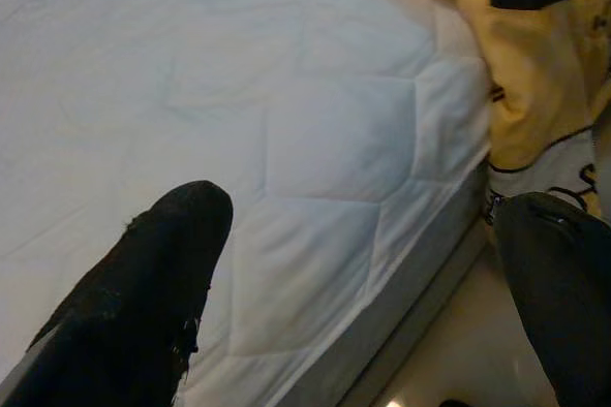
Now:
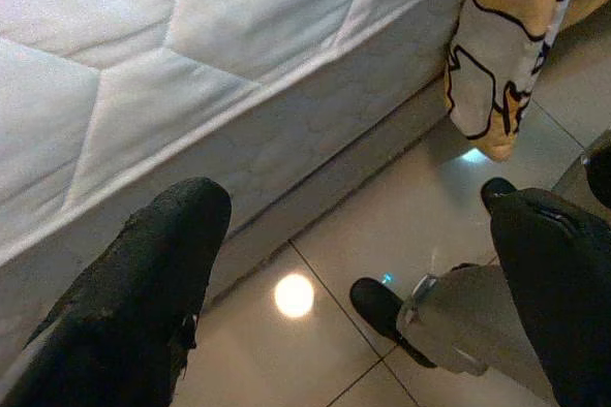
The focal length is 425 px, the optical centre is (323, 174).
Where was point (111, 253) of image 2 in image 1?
on the gripper
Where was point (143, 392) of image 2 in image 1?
on the gripper
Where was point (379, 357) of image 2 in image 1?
out of view
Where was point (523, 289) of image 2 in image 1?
on the gripper
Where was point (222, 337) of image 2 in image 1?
out of view
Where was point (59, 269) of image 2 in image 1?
out of view
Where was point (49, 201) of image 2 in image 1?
out of view
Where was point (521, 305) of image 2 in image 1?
on the gripper
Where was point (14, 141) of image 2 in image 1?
out of view
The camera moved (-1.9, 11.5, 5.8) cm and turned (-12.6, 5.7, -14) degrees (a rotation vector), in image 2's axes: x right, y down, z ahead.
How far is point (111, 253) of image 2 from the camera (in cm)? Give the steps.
Same point in image 1: it moves with the camera, so can't triangulate
Depth by eye ≈ 7.0 cm
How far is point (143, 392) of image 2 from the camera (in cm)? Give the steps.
Same point in image 1: it moves with the camera, so can't triangulate
Depth by eye ≈ 6.5 cm
